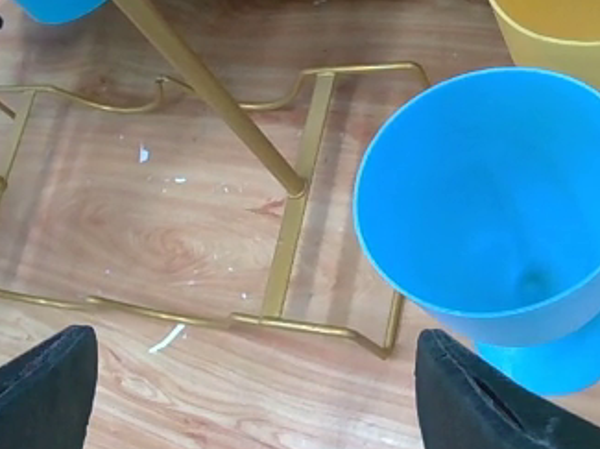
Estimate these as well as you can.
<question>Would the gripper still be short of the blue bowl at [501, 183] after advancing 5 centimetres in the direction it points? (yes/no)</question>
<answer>yes</answer>
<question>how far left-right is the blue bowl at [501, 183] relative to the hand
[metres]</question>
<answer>That's 0.089 metres to the right.</answer>
